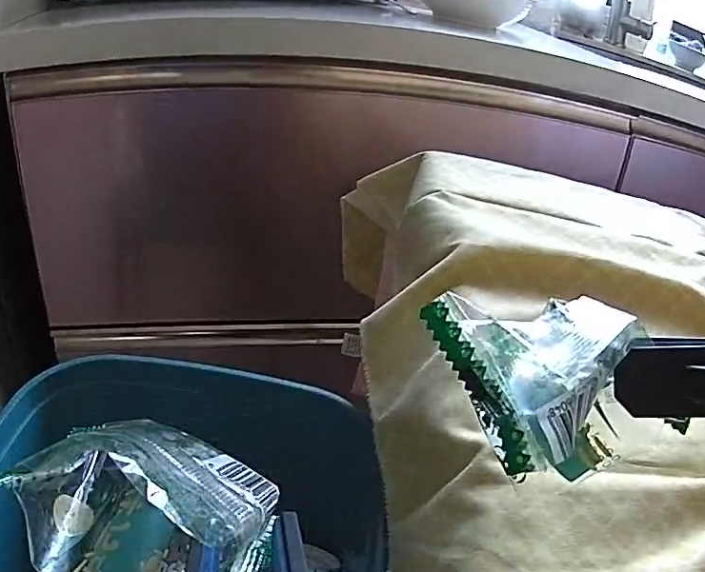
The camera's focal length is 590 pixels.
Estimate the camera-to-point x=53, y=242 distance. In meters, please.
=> 0.591 m
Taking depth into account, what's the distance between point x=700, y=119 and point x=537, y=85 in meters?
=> 0.272 m
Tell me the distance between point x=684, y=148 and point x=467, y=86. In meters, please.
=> 0.342 m
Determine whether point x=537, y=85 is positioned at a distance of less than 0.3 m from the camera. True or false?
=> False
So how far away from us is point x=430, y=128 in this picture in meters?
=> 0.617 m
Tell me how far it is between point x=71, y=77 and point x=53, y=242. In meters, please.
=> 0.192 m
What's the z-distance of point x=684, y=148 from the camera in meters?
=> 0.693 m
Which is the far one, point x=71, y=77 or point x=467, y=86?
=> Point x=467, y=86
